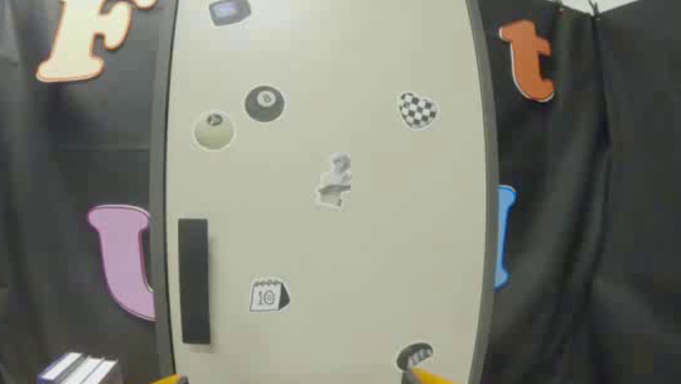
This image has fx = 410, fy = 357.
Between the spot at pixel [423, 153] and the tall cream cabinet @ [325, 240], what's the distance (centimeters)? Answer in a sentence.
The vector from the spot at pixel [423, 153] to the tall cream cabinet @ [325, 240] has a length of 12.9 cm.
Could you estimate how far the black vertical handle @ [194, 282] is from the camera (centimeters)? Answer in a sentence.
The black vertical handle @ [194, 282] has a depth from the camera of 33.7 cm.
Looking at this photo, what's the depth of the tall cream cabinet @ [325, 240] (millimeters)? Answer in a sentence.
In camera coordinates, the tall cream cabinet @ [325, 240] has a depth of 363 mm.
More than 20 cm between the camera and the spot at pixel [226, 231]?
yes
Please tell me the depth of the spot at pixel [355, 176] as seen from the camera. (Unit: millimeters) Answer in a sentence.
Relative to the camera, the spot at pixel [355, 176] sits at a depth of 369 mm.
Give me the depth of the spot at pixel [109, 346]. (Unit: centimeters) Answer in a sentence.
Relative to the camera, the spot at pixel [109, 346] sits at a depth of 72.9 cm.
